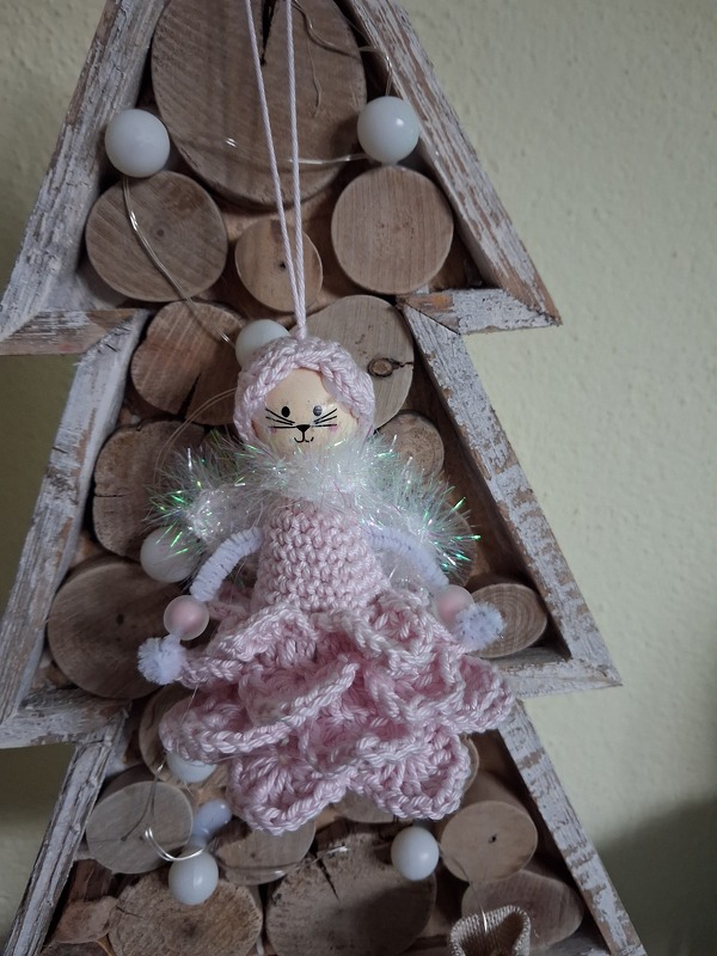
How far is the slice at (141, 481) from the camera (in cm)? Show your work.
Opposite edges: (174, 421), (104, 548)
Actual size: about 4.9 cm
Size in pixels = sqrt((174 - 104)^2 + (548 - 421)^2) = 145 px
Focal length: about 740 px
Distance = focal length * actual size / size in pixels = 740 * 4.9 / 145 = 25.0 cm
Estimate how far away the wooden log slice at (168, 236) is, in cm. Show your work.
Opposite edges: (84, 236), (227, 236)
Actual size: about 4.5 cm
Size in pixels = 227 - 84 = 143 px
Distance = focal length * actual size / size in pixels = 740 * 4.5 / 143 = 23.3 cm
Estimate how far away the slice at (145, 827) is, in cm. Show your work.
Opposite edges: (167, 782), (111, 872)
Actual size: about 3.8 cm
Size in pixels = sqrt((167 - 111)^2 + (872 - 782)^2) = 106 px
Distance = focal length * actual size / size in pixels = 740 * 3.8 / 106 = 26.5 cm
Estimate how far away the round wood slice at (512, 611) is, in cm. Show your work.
Opposite edges: (503, 580), (503, 658)
Actual size: about 2.9 cm
Size in pixels = 658 - 580 = 78 px
Distance = focal length * actual size / size in pixels = 740 * 2.9 / 78 = 27.5 cm
